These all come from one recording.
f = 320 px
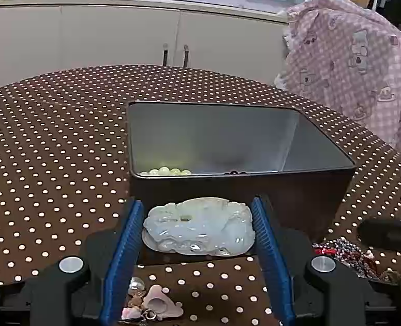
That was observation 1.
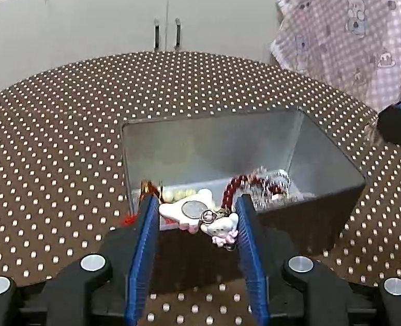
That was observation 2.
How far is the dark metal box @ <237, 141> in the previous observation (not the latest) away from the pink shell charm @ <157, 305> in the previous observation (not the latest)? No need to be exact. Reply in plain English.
approx 15cm

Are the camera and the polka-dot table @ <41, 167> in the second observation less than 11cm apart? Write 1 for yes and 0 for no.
0

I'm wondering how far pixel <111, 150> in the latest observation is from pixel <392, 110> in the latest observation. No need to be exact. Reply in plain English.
Straight line: 24cm.

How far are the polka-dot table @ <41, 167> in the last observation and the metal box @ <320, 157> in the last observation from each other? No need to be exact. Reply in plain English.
Straight line: 23cm.

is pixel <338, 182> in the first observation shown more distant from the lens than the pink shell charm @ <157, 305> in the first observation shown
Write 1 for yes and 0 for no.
1

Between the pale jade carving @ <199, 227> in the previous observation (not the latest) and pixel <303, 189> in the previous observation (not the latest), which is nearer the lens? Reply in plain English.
Should be the pale jade carving @ <199, 227> in the previous observation (not the latest).

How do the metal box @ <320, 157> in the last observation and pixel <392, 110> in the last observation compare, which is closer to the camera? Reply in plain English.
Pixel <392, 110> in the last observation is in front.

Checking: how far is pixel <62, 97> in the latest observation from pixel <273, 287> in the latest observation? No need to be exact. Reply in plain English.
Close to 35cm.

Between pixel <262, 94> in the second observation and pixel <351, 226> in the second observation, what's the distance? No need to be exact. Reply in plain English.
I'd say 22cm.

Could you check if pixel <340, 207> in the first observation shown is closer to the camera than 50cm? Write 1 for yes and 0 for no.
1

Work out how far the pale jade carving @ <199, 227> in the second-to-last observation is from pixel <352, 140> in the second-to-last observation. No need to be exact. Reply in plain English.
I'd say 33cm.

